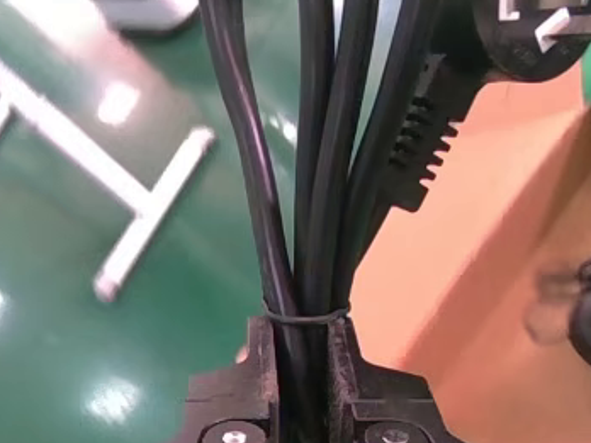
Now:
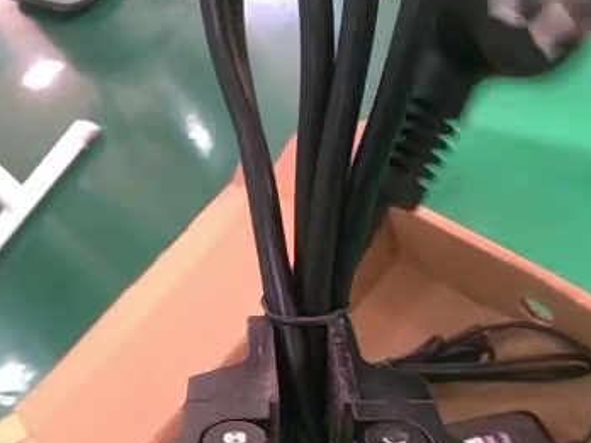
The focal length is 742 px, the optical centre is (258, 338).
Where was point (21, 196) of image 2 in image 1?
[151, 202]
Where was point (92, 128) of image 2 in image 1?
[208, 135]
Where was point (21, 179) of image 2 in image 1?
[149, 187]
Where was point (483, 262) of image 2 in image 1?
out of view
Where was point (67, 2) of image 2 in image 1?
[167, 25]
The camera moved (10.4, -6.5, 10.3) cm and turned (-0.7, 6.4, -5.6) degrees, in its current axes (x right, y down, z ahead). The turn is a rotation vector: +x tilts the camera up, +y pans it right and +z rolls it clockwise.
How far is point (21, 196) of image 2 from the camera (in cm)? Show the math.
Match in image 1: (151, 202)
Lens distortion: small
Without the rotation = (151, 202) rotated by (0.7, -6.4, 5.6) degrees = (79, 175)
Disparity in x = 79 - 21 = 58 px
Pixels from centre = 79 - 258 = -179 px
Depth = (focal length × move right - pixels from centre × move ahead) / disparity = (742 × 10.4 - (-179) × 10.3) / 58 = (7716.8 - (-1843.7)) / 58 = 9560.5 / 58 = 164.8 cm
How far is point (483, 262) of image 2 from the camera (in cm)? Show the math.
Match in image 1: out of view, so can't triangulate
Estimated depth ≈ 34.5 cm
